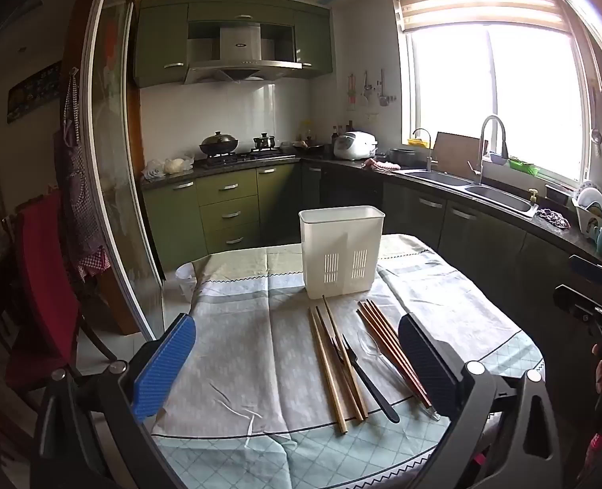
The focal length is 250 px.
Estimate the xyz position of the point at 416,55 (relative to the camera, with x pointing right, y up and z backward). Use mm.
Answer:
(916, 1492, -1331)

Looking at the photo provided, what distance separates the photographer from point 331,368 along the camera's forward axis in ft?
1.03

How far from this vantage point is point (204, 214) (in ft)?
5.64

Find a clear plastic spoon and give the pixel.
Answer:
(378, 352)

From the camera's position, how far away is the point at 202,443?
200 millimetres

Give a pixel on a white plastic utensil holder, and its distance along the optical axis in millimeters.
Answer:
(341, 250), 416 millimeters

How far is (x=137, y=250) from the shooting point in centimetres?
111.8

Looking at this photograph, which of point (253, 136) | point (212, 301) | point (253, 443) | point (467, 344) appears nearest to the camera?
point (253, 443)

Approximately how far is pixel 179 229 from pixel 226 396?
164.1cm

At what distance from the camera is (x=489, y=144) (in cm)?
111.6

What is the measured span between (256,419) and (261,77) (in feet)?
8.12

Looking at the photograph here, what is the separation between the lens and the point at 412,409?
0.773 ft

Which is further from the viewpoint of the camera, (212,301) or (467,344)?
(212,301)

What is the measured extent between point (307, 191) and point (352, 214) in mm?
1569

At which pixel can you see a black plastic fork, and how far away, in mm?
(366, 380), 285 mm

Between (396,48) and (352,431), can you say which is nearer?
(352,431)

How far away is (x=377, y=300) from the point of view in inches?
17.44

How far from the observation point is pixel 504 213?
70.2 cm

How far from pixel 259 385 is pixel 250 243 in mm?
1776

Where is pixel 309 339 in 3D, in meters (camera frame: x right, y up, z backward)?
(0.013, -0.150, -0.367)
